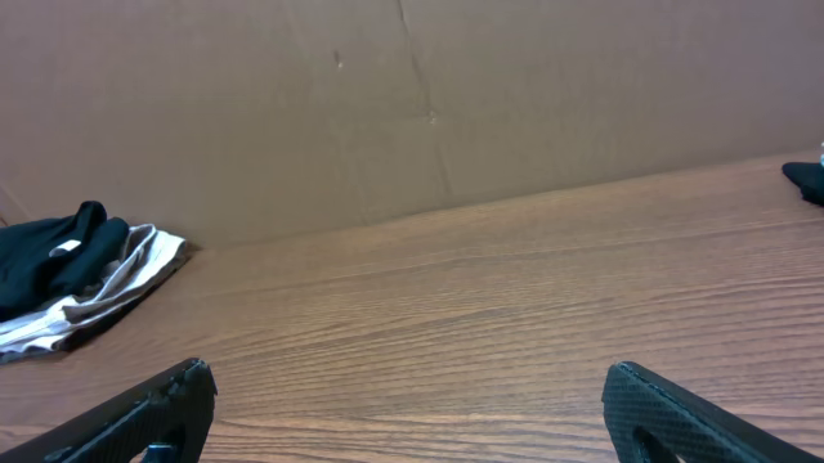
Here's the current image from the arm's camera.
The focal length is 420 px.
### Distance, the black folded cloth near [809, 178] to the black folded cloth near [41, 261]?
Just about 38.0 inches.

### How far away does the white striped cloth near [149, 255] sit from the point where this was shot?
About 27.3 inches.

